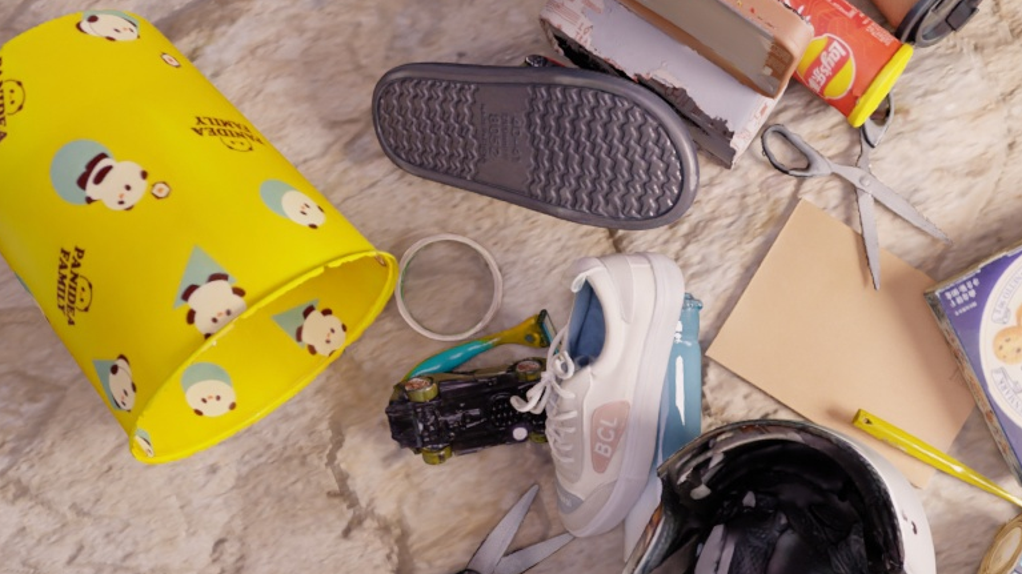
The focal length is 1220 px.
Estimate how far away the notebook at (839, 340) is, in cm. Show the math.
Opposite edges: (750, 277), (970, 414)
Actual size across the view ≈ 20.9 cm
Apparent size = √((970 − 750)² + (414 − 277)²) = 259 px
Depth = focal length × actual size / apparent size = 1220 × 20.9 / 259 = 98.4 cm
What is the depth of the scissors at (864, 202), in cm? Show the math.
Opposite edges: (761, 134), (947, 239)
Actual size across the view ≈ 17.0 cm
Apparent size = √((947 − 761)² + (239 − 134)²) = 214 px
Depth = focal length × actual size / apparent size = 1220 × 17.0 / 214 = 96.9 cm
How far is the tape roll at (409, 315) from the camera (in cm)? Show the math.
Opposite edges: (394, 291), (504, 291)
Actual size across the view ≈ 8.8 cm
Apparent size = 504 − 394 = 110 px
Depth = focal length × actual size / apparent size = 1220 × 8.8 / 110 = 97.6 cm
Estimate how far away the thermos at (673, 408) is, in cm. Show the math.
Opposite edges: (697, 299), (630, 553)
Actual size across the view ≈ 20.8 cm
Apparent size = √((697 − 630)² + (553 − 299)²) = 263 px
Depth = focal length × actual size / apparent size = 1220 × 20.8 / 263 = 96.5 cm
